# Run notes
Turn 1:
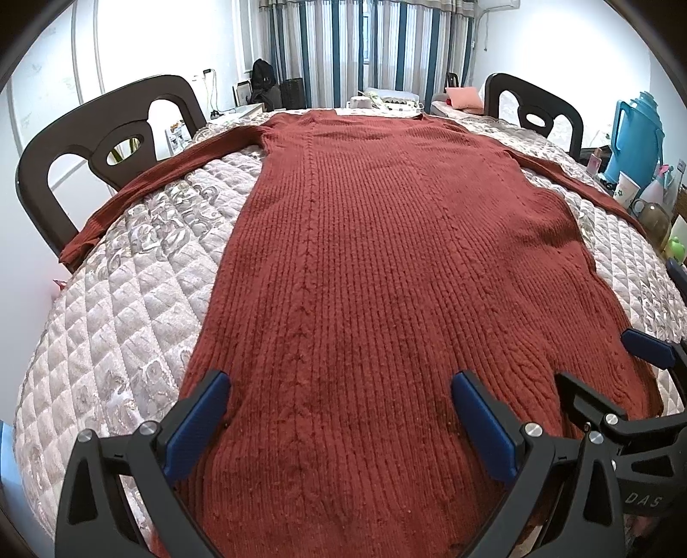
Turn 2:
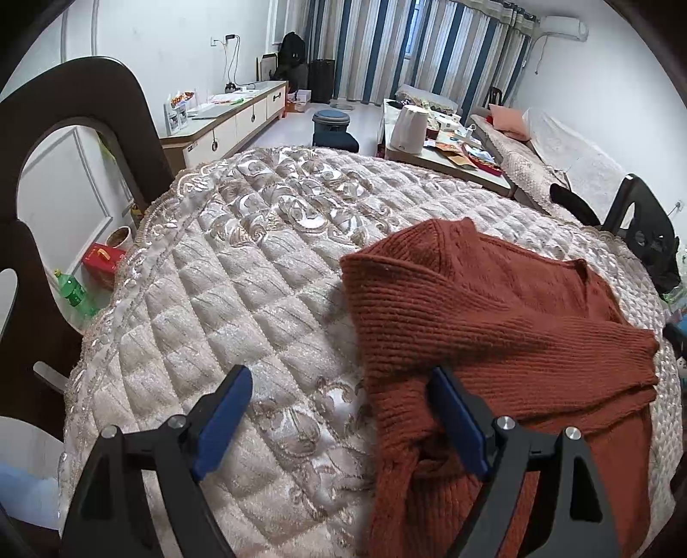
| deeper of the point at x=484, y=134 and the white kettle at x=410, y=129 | the point at x=484, y=134 |
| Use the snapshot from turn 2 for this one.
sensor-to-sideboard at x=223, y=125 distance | 1.227 metres |
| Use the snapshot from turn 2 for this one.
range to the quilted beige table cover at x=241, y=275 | 0.158 metres |
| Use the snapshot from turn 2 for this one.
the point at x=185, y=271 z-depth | 0.153 metres |
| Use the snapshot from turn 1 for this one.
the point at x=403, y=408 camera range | 0.104 metres |
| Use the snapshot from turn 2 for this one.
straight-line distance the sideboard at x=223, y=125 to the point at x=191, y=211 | 1.511 metres |
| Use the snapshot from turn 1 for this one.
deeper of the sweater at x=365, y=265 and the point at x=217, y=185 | the point at x=217, y=185 |
